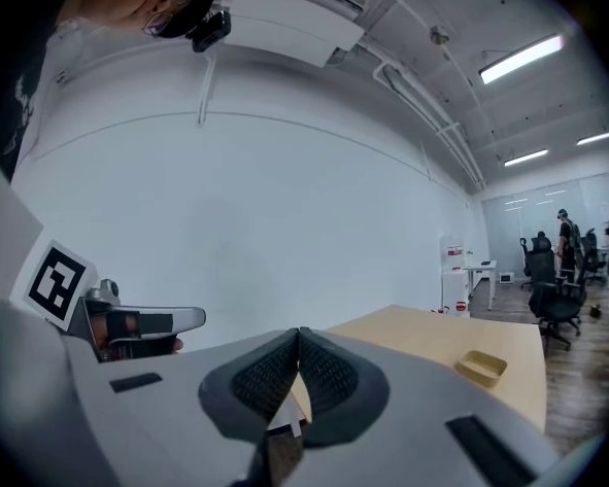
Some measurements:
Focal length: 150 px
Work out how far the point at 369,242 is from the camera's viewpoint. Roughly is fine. 1019 millimetres
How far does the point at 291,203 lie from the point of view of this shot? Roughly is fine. 818 millimetres
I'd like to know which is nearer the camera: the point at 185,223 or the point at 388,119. The point at 185,223
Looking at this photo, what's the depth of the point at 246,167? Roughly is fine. 738 millimetres
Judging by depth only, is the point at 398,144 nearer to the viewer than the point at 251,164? Nope
